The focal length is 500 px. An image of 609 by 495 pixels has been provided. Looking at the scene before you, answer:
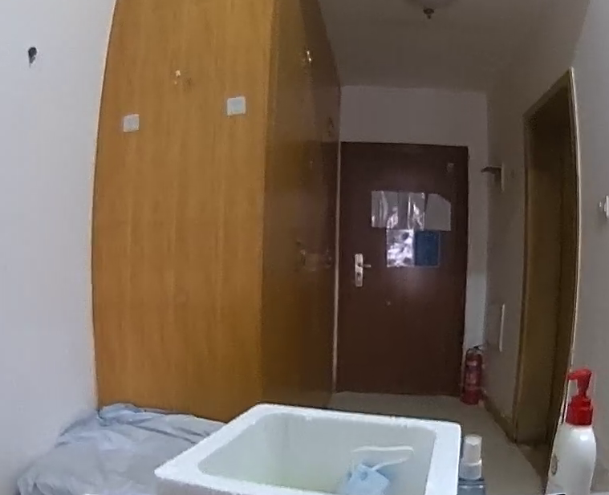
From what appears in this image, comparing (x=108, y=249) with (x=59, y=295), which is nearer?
(x=59, y=295)

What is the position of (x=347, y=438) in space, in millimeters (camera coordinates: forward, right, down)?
(386, 35, 157)

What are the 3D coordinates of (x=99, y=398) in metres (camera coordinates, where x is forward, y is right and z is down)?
(1.545, -0.714, 0.492)

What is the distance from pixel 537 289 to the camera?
106.15 inches

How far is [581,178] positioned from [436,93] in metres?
2.222

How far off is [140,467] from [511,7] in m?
2.844

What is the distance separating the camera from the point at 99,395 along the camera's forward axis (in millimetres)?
1546

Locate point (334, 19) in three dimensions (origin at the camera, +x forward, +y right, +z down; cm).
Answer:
(290.3, 17.5, -146.3)

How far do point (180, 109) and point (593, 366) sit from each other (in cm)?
183.8

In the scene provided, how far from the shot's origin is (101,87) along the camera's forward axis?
1577mm

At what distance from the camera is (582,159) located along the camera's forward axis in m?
1.980

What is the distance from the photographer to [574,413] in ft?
1.307

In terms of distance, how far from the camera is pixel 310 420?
1.314ft

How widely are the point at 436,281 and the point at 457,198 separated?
0.711 m

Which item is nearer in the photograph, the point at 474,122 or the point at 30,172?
the point at 30,172

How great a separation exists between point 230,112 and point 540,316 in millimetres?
2158

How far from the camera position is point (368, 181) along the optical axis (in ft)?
13.145

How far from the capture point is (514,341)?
2916mm

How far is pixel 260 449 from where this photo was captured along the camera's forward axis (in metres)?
0.379

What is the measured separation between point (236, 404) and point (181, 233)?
56.2 cm

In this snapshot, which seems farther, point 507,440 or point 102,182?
point 507,440

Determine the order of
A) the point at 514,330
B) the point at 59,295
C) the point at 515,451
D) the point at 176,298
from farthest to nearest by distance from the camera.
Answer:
the point at 514,330
the point at 515,451
the point at 176,298
the point at 59,295

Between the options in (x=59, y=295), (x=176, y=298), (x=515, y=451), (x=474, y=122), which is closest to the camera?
(x=59, y=295)
